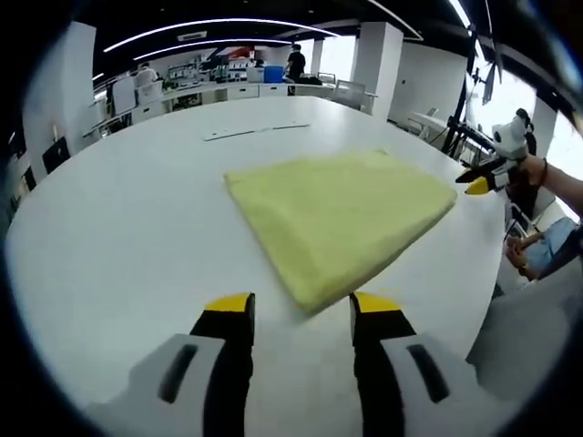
How much farther from the camera is the large white table at (136, 208) than the spot at (380, 320)?
A: 0.125 m B: 0.073 m
A: 0.125 m
How much farther from the camera is the spot at (384, 98) than the folded yellow garment at (342, 216)?
A: 2.078 m B: 3.477 m
B: 3.477 m
How much farther from the camera is the spot at (430, 104) than the spot at (428, 214)?
A: 1.600 m B: 3.161 m
B: 3.161 m
Ranking the spot at (345, 326) and the spot at (178, 265) by distance from the camera, which comes out farther?
A: the spot at (345, 326) B: the spot at (178, 265)
B: the spot at (178, 265)
How far away from the viewer does the spot at (423, 311) sit?
A: 0.140 m B: 0.306 m C: 0.064 m
A: 0.140 m
